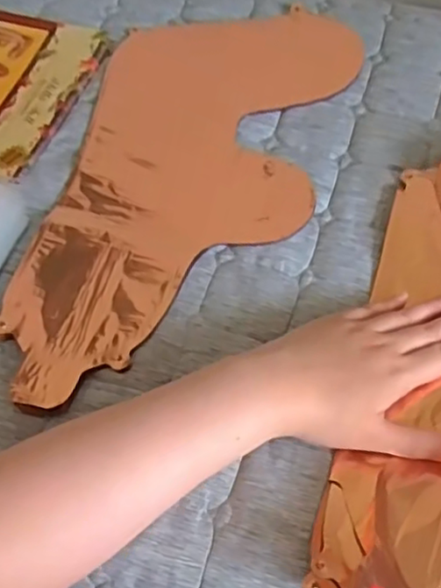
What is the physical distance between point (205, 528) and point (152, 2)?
0.527 m

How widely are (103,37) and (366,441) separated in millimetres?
467

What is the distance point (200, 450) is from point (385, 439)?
0.389 ft

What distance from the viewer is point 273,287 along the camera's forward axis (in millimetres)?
486

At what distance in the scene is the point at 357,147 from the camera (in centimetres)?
57.2

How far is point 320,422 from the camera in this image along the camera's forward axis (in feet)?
1.258

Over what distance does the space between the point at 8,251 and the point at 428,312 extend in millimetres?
319

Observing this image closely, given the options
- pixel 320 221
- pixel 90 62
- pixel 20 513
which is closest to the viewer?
pixel 20 513

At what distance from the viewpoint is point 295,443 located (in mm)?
409

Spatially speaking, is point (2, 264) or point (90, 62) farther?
point (90, 62)

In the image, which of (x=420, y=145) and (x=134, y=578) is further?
(x=420, y=145)

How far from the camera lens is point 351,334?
1.393ft

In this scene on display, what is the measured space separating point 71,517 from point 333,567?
155 millimetres

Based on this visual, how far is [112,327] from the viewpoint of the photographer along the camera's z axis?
0.459 meters

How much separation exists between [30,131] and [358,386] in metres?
0.371

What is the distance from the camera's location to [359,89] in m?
0.610

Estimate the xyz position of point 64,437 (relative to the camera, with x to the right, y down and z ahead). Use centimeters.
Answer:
(-8.8, 8.1, 35.5)

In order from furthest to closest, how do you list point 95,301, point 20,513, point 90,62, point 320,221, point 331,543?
point 90,62
point 320,221
point 95,301
point 331,543
point 20,513

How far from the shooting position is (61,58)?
646 millimetres

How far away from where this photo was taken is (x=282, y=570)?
0.360 m

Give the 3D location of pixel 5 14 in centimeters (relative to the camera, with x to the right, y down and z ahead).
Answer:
(-20.5, -26.1, 69.2)

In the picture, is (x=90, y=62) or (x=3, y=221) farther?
(x=90, y=62)

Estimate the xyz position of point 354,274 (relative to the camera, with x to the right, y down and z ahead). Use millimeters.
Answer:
(101, -13, 491)
